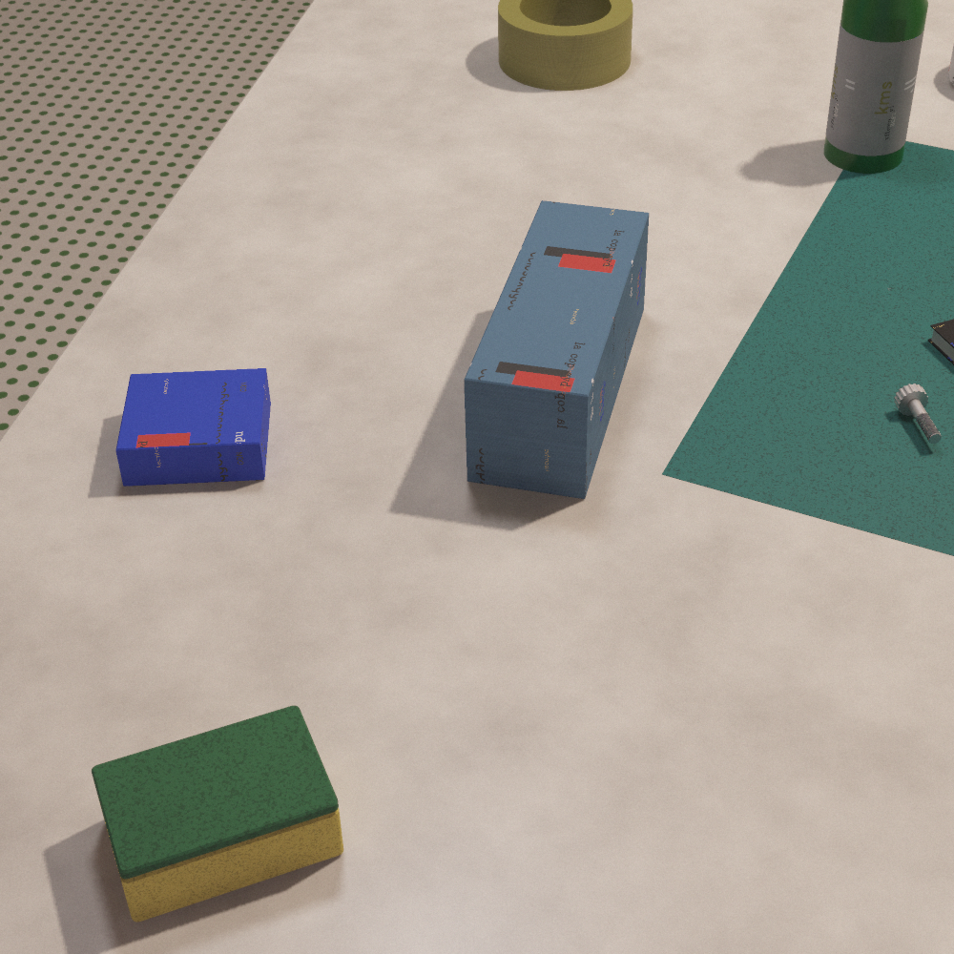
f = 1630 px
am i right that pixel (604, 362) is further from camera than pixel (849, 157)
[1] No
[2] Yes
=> [1] No
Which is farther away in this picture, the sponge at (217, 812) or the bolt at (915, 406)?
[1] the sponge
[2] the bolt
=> [2] the bolt
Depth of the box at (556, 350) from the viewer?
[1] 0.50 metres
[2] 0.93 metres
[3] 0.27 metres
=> [2] 0.93 metres
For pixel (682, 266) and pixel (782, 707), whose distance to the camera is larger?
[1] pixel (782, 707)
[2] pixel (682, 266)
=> [2] pixel (682, 266)
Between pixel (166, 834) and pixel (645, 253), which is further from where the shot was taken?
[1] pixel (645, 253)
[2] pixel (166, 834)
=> [1] pixel (645, 253)
